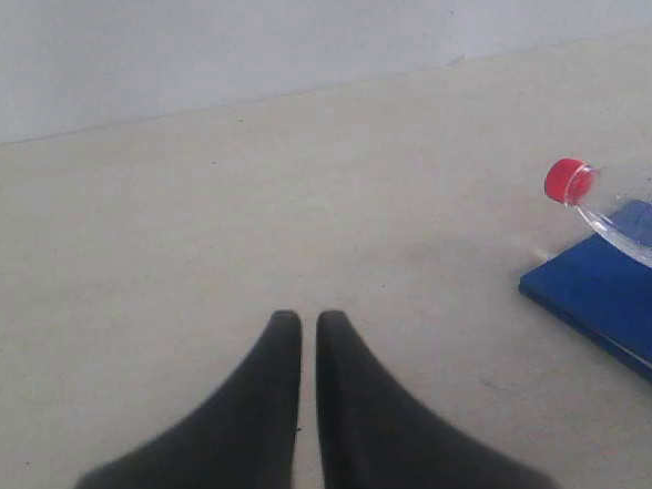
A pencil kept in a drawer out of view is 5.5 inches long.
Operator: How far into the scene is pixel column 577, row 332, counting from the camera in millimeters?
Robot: 332 mm
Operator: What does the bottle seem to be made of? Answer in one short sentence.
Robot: It seems to be made of clear plastic.
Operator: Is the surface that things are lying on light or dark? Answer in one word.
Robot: Light
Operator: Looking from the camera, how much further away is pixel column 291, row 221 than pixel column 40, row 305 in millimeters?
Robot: 57 mm
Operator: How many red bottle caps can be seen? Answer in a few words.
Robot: Just one
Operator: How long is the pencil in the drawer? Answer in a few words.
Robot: 5.5 inches
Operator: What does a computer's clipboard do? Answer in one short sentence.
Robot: It temporarily holds copied or cut content so that it can be pasted elsewhere.
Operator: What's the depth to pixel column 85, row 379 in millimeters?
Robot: 323 mm
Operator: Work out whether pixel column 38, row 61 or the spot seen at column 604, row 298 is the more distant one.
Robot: pixel column 38, row 61
